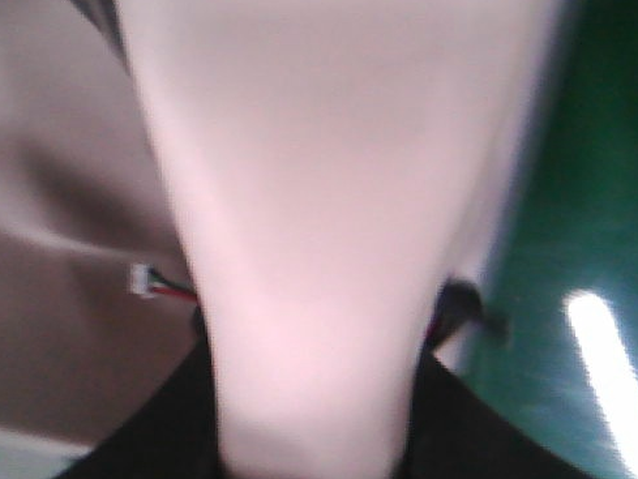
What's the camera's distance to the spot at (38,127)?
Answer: about 185 mm
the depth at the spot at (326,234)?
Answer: about 78 mm
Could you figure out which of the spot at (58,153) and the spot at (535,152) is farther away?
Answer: the spot at (58,153)
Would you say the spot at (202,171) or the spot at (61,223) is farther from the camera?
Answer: the spot at (61,223)
